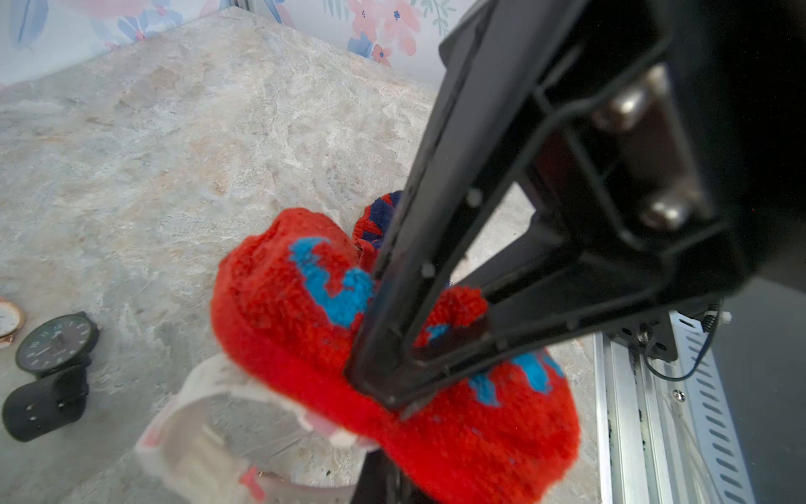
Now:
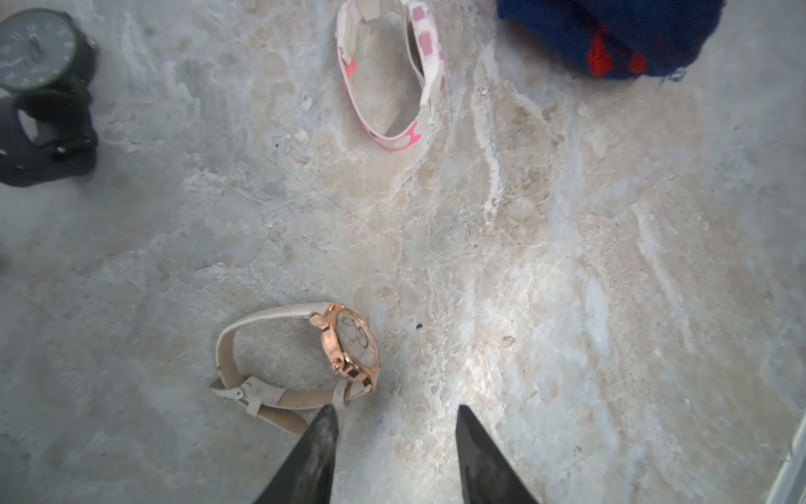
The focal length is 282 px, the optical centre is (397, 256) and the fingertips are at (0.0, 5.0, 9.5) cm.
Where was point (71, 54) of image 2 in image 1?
[86, 338]
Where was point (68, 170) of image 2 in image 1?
[66, 418]
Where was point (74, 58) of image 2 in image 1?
[87, 340]
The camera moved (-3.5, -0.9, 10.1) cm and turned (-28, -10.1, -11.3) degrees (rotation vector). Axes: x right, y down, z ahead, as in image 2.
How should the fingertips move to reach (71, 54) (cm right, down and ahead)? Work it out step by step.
Same point in image 1: (86, 338)
Lens distortion: small
Corrected for the turn = (86, 338) rotated by (28, 10.1, 11.3) degrees = (176, 145)
Shift in x = 176 - 71 = 105 px
Pixels from centre = 176 - 397 = -221 px
Depth = (focal length * move right - pixels from centre * move ahead) / shift = (282 * (-3.5) - (-221) * 10.1) / 105 = (-987 - (-2232.1)) / 105 = 1245.1 / 105 = 11.9 cm
Right of the camera ~ -13.7 cm
Down from the camera ~ -8.1 cm
Offset = (right, down, depth) - fingertips = (-13.7, -8.1, 11.9) - (0.0, 5.0, 9.5) = (-13.7, -13.1, 2.4) cm
Between the fingers? no
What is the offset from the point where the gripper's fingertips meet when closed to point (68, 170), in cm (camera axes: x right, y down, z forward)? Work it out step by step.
Same point in image 1: (66, 418)
Lens distortion: small
Corrected for the turn = (66, 418) rotated by (28, 10.1, 11.3) degrees = (177, 208)
Shift in x = 177 - 68 = 109 px
Pixels from centre = 177 - 397 = -220 px
Depth = (focal length * move right - pixels from centre * move ahead) / shift = (282 * (-3.5) - (-220) * 10.1) / 109 = (-987 - (-2222)) / 109 = 1235 / 109 = 11.3 cm
Right of the camera = (x - centre x) * depth / focal length = (68 - 397) * 11.3 / 282 = -13.2 cm
Down from the camera = (y - centre y) * depth / focal length = (170 - 256) * 11.3 / 282 = -3.4 cm
Offset = (right, down, depth) - fingertips = (-13.2, -3.4, 11.3) - (0.0, 5.0, 9.5) = (-13.2, -8.4, 1.8) cm
Between the fingers? no
